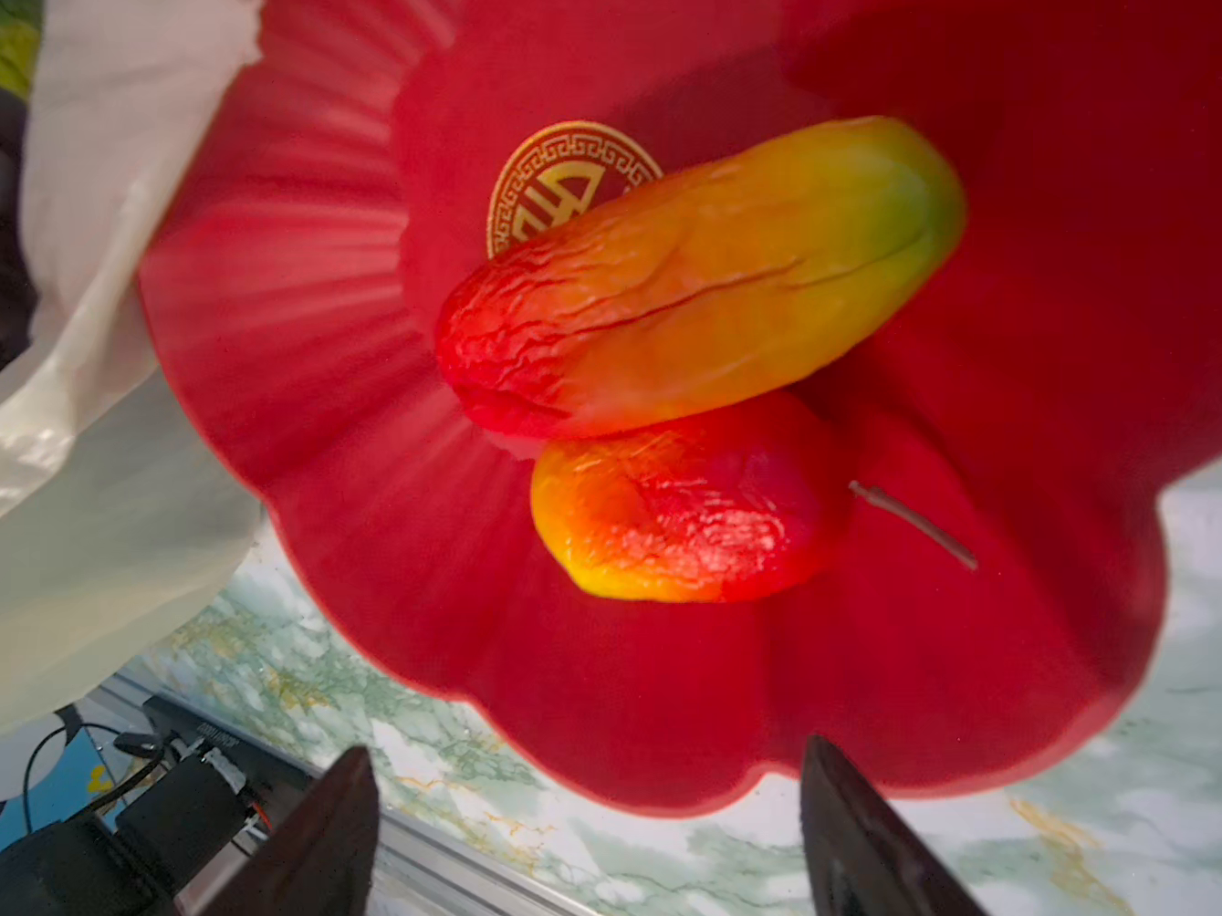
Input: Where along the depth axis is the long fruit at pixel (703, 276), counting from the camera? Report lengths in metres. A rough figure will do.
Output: 0.11 m
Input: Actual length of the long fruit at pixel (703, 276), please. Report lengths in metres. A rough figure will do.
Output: 0.10 m
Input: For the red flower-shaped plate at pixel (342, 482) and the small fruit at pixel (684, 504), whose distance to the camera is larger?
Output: the red flower-shaped plate
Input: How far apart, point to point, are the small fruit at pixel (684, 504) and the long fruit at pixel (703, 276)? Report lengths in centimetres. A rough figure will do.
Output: 4 cm
